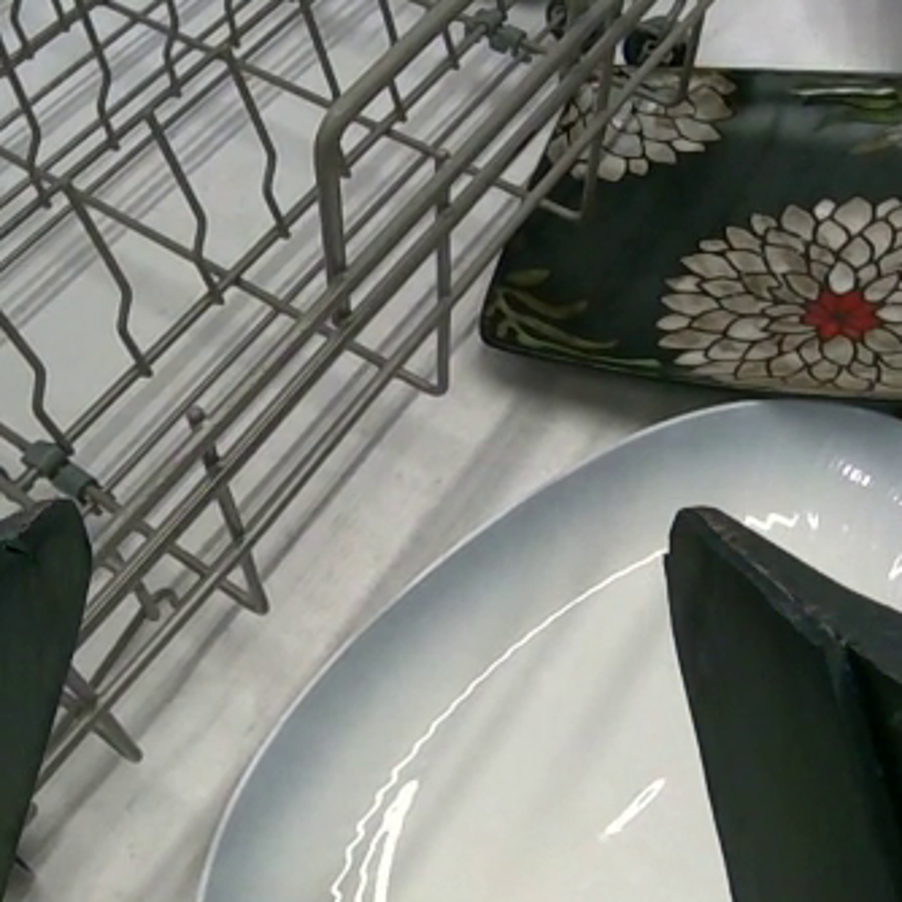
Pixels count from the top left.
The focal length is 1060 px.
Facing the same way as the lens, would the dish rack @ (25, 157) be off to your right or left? left
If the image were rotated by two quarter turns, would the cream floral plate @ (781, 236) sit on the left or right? left
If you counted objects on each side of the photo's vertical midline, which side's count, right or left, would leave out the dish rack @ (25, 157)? right
